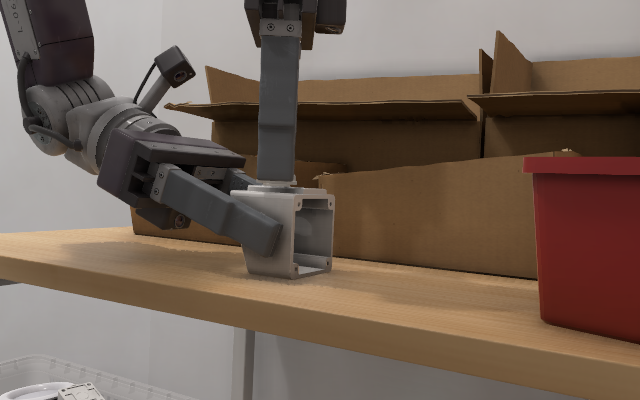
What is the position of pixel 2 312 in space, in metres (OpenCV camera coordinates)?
(-0.645, 0.229, 1.218)

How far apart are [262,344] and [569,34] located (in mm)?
631

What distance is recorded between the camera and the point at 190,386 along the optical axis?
101.7 centimetres

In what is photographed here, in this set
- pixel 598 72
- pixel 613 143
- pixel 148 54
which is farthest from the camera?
pixel 148 54

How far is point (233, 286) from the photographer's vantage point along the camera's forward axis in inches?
14.63

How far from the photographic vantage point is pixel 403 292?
378 millimetres

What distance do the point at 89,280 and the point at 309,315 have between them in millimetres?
174

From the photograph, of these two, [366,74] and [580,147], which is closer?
[580,147]

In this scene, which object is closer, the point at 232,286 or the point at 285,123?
the point at 232,286

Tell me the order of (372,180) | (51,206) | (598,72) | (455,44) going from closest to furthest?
(372,180) → (598,72) → (455,44) → (51,206)

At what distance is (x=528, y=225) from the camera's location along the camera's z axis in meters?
0.455

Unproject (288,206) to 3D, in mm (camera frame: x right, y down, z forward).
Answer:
(-21, 4, 401)

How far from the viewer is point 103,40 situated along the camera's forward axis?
109.4 centimetres

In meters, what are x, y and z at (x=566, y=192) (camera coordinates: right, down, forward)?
(0.120, -0.004, 0.293)

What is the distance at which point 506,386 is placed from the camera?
79.5 centimetres

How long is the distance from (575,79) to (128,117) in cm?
54.1

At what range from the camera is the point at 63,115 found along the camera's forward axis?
51.7cm

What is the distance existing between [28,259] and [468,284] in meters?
0.320

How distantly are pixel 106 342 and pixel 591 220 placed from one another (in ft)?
3.272

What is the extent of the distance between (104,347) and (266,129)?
845 mm

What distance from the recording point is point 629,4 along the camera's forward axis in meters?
0.729

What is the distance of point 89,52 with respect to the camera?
53.4 cm

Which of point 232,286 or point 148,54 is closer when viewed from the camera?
point 232,286
